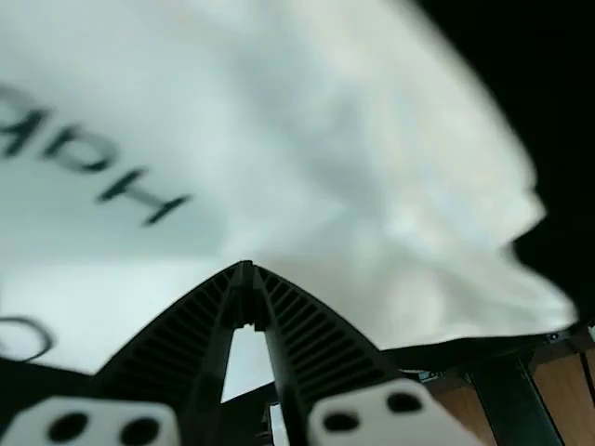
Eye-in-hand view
[request] What's the depth to the surface at (464, 17)?
[reply] around 0.106 m
[request] What is the distance between the surface at (416, 400) and the surface at (464, 17), measured point to point?
[reply] around 0.091 m
[request] What is the depth value of the surface at (189, 152)?
[reply] around 0.119 m
[request] Now determine: the surface at (75, 219) or the surface at (125, 308), which is farther from the camera?
[reply] the surface at (125, 308)
[request] Compute the depth of the surface at (159, 297) in camera coordinates.
[reply] around 0.156 m
[request] The surface at (76, 290) and the surface at (416, 400): which of them is farther from the lens?
[reply] the surface at (76, 290)
